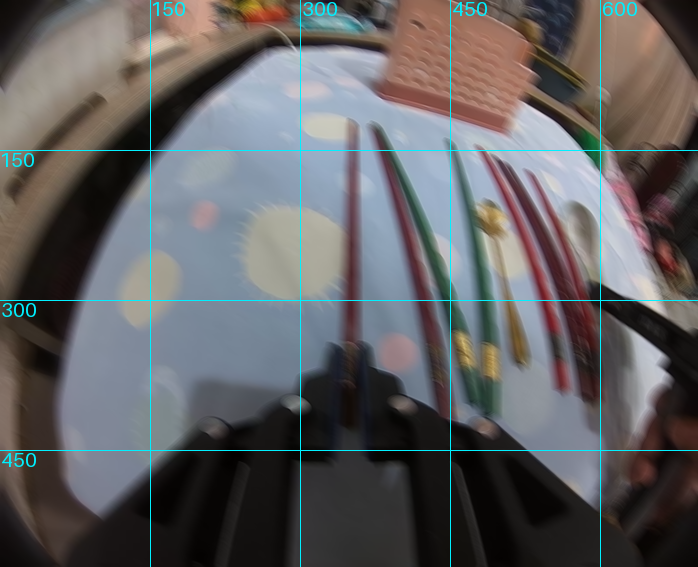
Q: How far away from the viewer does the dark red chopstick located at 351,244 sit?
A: 15.5 centimeters.
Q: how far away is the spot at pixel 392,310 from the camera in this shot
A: 13.9 centimeters.
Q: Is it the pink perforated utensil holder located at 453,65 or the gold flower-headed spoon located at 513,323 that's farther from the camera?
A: The pink perforated utensil holder.
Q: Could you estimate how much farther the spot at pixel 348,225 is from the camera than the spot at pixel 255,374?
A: 4.6 centimeters.
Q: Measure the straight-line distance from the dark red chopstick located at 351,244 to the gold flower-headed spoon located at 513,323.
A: 11.2 centimeters.
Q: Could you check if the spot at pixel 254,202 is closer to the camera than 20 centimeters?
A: Yes.
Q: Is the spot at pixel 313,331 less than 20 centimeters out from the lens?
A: Yes.
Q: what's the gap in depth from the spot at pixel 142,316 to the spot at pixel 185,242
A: 2.4 centimeters.
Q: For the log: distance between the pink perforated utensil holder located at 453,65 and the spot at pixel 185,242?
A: 31.1 centimeters.
